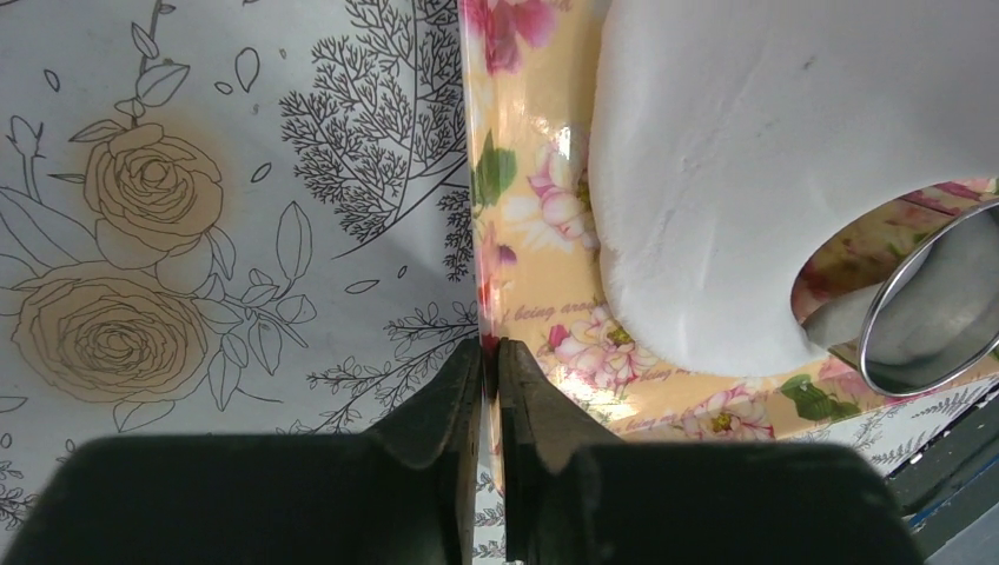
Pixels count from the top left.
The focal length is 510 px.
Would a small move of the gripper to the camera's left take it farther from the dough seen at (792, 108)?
yes
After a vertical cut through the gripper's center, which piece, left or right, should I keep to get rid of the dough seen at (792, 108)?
left
